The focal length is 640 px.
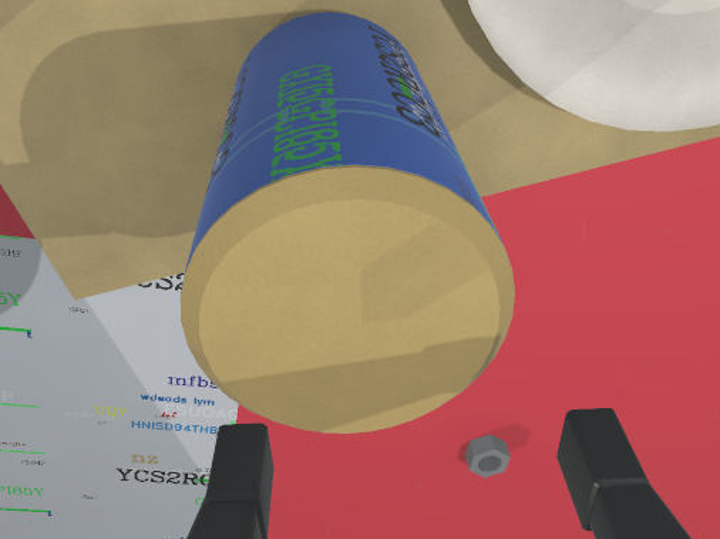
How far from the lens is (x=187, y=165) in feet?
0.761

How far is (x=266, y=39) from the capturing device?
0.649ft

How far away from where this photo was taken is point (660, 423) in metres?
0.337

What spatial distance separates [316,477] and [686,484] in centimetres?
21.2

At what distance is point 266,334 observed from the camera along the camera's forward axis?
122 mm

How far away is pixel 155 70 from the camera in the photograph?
212mm

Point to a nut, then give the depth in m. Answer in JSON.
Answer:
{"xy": [491, 457], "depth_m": 0.340}

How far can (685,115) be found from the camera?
0.220 meters

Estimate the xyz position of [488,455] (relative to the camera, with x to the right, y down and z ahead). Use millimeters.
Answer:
(65, 95, 326)

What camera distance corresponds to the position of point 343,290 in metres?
0.118

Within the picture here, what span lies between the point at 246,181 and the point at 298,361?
3.7 centimetres

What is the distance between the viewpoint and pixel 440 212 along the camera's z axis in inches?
4.36

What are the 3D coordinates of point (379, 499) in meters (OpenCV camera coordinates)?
(0.011, 0.128, 0.357)

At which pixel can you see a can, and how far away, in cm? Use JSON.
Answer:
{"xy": [342, 239], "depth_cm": 11.1}

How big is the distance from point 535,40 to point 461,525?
11.13 inches
